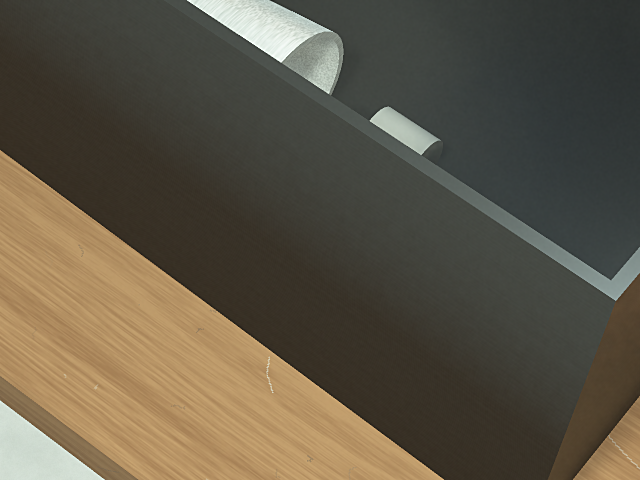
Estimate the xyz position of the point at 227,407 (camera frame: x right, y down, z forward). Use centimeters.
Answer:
(-3.6, 6.5, 60.3)

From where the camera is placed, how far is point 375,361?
0.562 metres

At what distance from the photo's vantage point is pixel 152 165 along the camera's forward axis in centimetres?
57.7

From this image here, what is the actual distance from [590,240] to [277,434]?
16.0cm

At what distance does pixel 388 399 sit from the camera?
22.65 inches

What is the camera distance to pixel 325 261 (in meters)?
0.536

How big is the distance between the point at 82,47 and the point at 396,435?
0.616ft

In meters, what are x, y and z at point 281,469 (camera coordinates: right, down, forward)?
(-0.015, 0.088, 0.589)

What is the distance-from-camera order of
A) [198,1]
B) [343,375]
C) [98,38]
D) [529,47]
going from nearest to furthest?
[98,38] < [343,375] < [198,1] < [529,47]

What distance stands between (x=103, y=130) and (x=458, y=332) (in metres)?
0.166

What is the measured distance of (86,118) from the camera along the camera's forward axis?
23.18 inches

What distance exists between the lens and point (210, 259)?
1.963 feet

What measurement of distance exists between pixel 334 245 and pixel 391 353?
0.164 feet

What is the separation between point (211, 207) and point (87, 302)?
8.8 centimetres

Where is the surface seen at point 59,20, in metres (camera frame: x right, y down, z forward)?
(-0.093, -0.078, 0.550)

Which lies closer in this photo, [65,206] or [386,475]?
[386,475]

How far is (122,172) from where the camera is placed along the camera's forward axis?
59.9 centimetres

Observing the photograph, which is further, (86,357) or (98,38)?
(86,357)

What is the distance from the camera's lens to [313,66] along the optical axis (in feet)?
2.188

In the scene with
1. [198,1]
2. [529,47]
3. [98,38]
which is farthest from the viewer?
[529,47]

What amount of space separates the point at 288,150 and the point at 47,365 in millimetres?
165

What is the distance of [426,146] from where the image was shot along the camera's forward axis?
64.2 centimetres

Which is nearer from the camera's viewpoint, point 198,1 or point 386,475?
point 386,475
